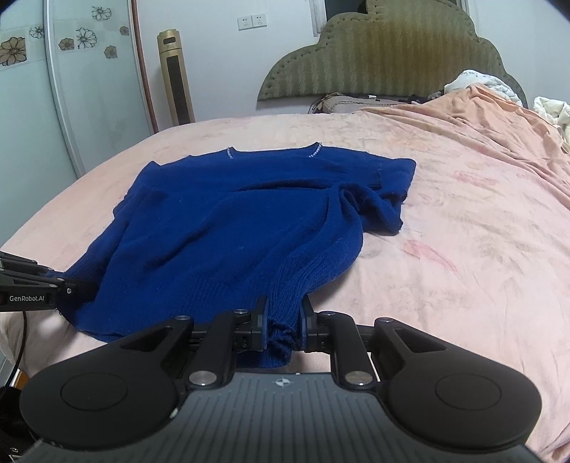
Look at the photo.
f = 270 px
**Question:** how far away is the gold tower fan at <176, 77> from the camera in this shot
Use a full sentence.
**Answer:** The distance from the camera to the gold tower fan at <176, 77> is 114.7 cm.

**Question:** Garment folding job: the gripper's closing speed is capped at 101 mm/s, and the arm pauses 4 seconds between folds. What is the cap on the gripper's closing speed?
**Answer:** 101 mm/s

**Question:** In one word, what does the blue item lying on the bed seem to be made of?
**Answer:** Fabric

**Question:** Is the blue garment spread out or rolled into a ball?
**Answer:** The blue garment is spread out, with some loose folds.

**Question:** Pixel <73, 180> or pixel <326, 365>: which one is nearer the camera? Use a full sentence.
**Answer:** Checking pixel <73, 180> against pixel <326, 365>, the one with less depth is pixel <326, 365>.

**Question:** Need to know the nearer one: the sweater at <231, 228> or the green padded headboard at <384, 57>. Use a full sentence.
**Answer:** Of the green padded headboard at <384, 57> and the sweater at <231, 228>, the one nearer the lens is the sweater.

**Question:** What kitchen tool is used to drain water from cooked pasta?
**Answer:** A colander

**Question:** Tell me the distance from the camera to the pink bedspread at <462, 221>. Use a full sentence.
**Answer:** The camera is separated from the pink bedspread at <462, 221> by 24.8 cm.

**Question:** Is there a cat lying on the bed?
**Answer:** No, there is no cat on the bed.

